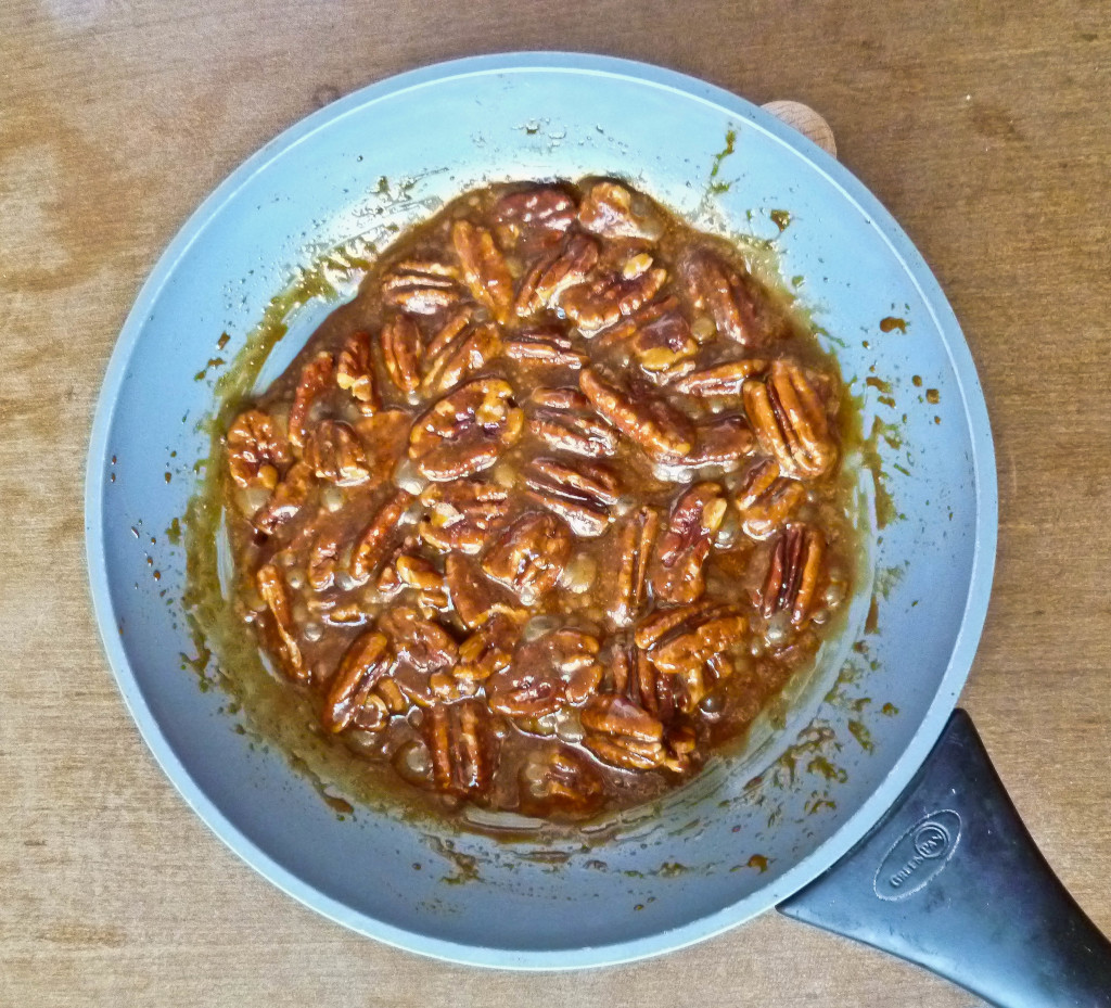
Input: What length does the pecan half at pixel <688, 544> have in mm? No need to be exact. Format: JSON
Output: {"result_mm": 31}
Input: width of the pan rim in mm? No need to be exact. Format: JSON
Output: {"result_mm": 211}
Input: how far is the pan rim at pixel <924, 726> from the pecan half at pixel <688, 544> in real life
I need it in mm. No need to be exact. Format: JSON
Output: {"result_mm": 70}
